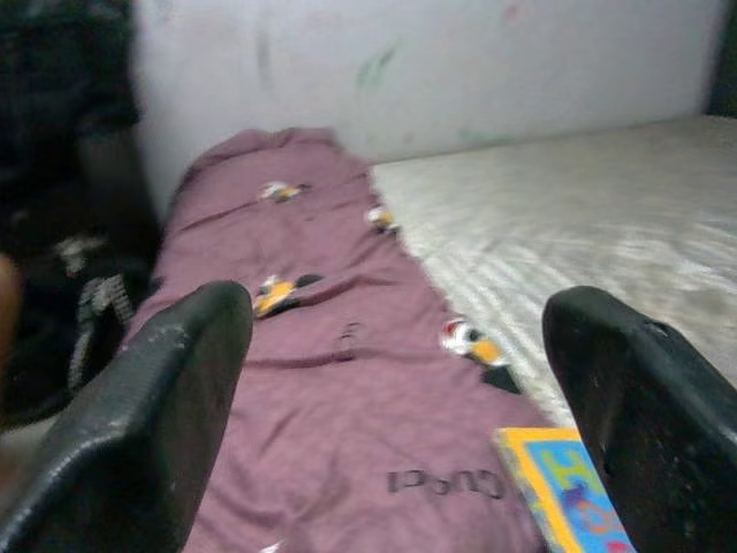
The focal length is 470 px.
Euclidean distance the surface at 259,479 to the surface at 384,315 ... 0.277 m.
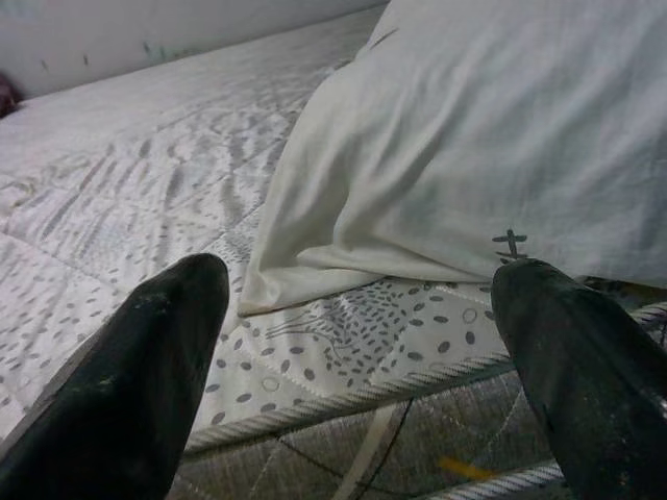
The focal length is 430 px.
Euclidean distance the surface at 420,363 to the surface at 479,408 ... 0.038 m.
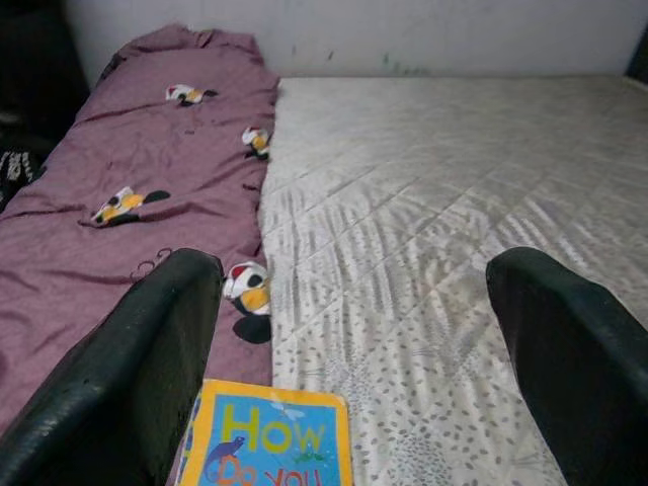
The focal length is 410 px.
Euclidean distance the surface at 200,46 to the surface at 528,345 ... 1.314 m.
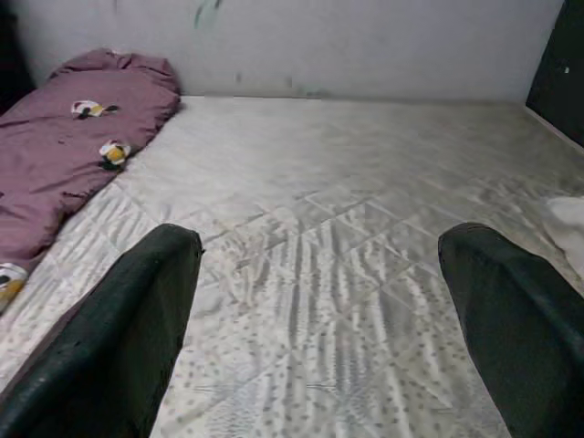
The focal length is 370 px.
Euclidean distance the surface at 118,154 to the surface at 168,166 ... 0.123 m.
